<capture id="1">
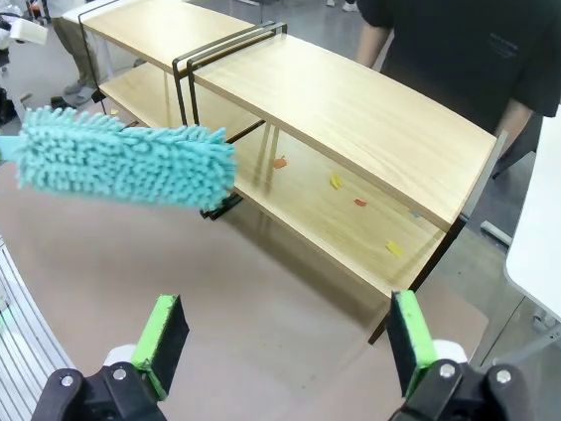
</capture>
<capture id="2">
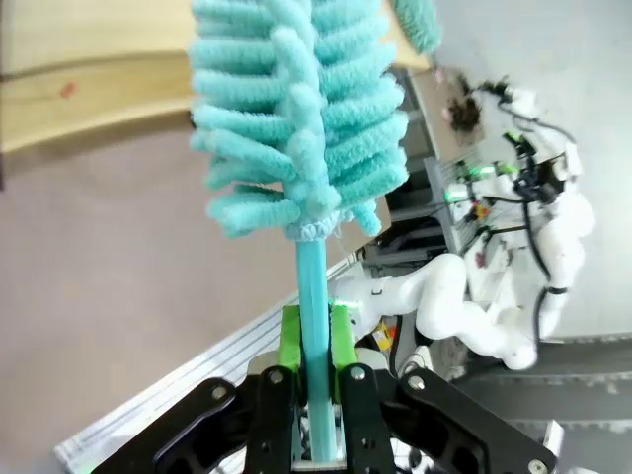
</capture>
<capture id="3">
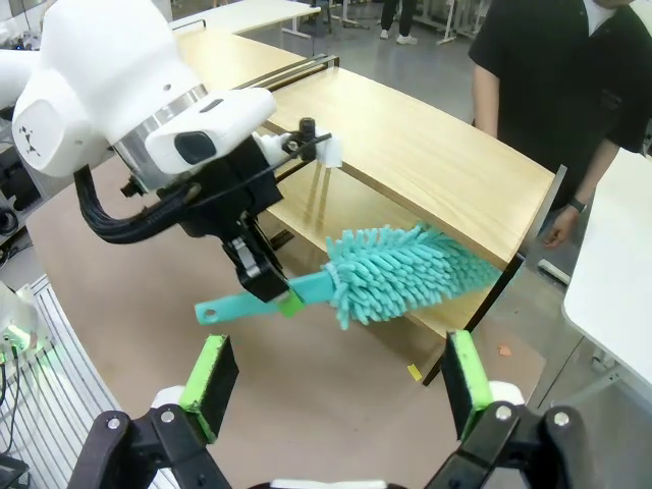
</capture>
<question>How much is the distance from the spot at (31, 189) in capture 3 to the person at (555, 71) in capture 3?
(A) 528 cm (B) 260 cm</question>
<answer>(B)</answer>
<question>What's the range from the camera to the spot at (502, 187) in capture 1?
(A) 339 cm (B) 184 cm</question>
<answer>(B)</answer>
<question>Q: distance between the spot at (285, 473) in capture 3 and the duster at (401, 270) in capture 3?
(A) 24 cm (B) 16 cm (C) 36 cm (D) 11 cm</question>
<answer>(C)</answer>
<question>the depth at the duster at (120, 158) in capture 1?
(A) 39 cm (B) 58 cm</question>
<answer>(A)</answer>
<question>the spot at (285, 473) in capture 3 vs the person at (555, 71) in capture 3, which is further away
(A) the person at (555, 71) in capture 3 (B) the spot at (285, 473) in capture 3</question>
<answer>(A)</answer>
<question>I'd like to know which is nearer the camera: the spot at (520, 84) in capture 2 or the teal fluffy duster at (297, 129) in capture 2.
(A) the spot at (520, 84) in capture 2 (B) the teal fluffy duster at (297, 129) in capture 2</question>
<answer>(B)</answer>
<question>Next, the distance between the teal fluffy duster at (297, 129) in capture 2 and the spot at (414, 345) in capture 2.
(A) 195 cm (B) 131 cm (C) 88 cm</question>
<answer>(B)</answer>
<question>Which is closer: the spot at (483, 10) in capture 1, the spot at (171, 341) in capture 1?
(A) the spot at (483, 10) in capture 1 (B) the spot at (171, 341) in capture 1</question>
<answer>(B)</answer>
